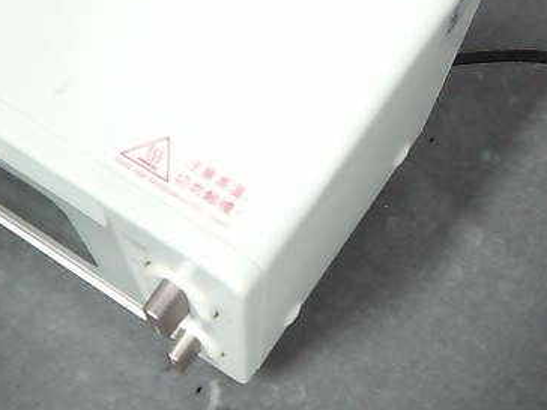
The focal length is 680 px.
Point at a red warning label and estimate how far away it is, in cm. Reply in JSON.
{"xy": [151, 153], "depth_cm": 24.3}
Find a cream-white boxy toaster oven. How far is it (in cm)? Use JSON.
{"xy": [215, 104], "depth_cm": 24.8}
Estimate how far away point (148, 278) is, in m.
0.297
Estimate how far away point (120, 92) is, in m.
0.251
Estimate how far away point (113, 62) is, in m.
0.255
